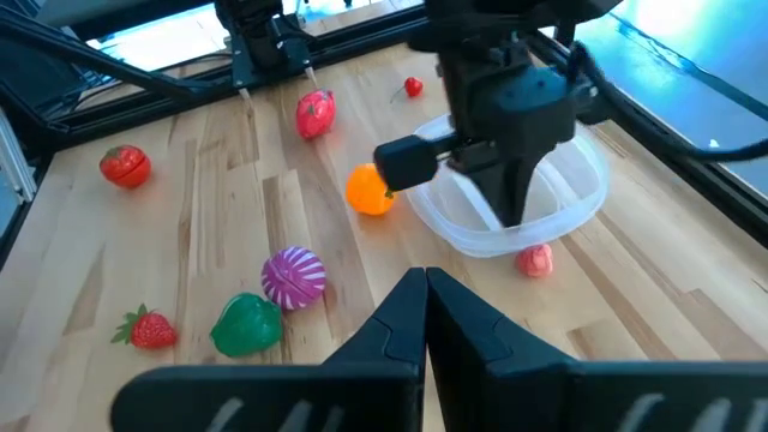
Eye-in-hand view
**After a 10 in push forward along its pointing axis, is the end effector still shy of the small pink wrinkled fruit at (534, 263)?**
no

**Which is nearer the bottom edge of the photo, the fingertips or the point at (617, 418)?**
the point at (617, 418)

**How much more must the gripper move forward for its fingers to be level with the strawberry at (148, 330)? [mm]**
around 186 mm

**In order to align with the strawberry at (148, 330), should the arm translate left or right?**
left

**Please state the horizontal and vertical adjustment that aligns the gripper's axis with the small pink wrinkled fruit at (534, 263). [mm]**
107 mm to the right / 93 mm down

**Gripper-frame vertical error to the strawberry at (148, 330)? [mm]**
153 mm down

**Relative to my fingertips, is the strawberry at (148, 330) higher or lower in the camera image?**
lower

